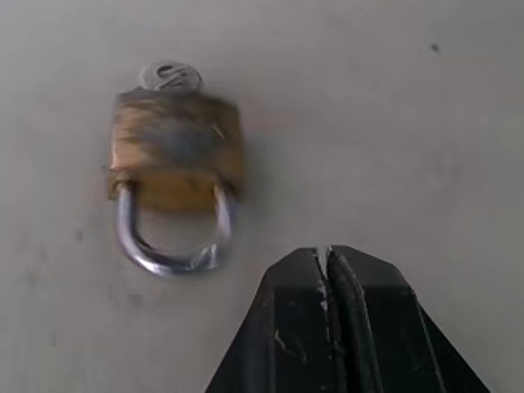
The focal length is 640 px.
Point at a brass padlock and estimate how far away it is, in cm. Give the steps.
Location: (178, 145)
Edge pixels: (110, 168), (244, 168)
Size in the image = 244 − 110 = 134 px
True size ≈ 2.3 cm
Depth = focal length × true size / size in the image = 640 × 2.3 / 134 = 11.0 cm
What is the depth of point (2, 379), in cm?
9.1
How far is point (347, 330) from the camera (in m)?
0.075
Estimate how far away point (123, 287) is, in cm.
10.2
